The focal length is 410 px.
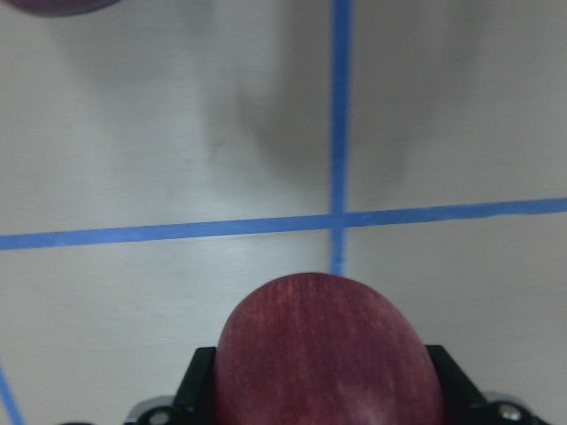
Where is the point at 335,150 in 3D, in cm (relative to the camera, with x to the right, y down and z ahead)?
(2.9, -3.7, 23.9)

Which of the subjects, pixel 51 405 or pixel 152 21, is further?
pixel 51 405

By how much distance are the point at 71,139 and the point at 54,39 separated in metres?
0.05

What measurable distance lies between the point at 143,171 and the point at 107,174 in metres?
0.02

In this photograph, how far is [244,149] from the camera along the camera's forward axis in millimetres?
236

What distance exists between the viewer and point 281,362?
0.13m

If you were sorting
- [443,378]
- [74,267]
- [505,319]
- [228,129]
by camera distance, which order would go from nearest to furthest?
[443,378] < [228,129] < [74,267] < [505,319]

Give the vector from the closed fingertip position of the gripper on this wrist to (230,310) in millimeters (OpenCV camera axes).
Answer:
(-50, 9, 123)

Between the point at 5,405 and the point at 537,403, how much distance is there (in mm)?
426

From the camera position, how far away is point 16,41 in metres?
0.20

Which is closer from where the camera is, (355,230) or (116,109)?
(116,109)

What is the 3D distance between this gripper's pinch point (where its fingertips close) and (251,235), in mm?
114

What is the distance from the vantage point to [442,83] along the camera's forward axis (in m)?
0.23

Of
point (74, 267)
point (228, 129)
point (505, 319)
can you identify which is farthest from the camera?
point (505, 319)

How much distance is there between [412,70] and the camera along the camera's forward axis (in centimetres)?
22.3

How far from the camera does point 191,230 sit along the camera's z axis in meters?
0.26

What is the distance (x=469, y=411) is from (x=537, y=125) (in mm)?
193

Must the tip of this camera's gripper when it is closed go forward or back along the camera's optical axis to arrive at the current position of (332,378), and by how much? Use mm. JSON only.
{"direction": "back", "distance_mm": 39}

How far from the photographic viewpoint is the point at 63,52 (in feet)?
0.68

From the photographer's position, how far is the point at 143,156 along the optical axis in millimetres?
234

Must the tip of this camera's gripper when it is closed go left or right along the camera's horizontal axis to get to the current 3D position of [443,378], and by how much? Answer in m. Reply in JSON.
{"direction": "right", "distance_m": 0.037}

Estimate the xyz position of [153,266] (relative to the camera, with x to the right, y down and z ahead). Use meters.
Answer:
(-0.085, 0.033, 0.264)

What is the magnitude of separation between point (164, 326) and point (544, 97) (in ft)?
0.91

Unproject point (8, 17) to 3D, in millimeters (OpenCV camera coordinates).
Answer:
(-136, -97, 200)

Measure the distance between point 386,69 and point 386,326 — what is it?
0.468 feet

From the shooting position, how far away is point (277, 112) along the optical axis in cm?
22.8

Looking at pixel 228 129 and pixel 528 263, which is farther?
pixel 528 263
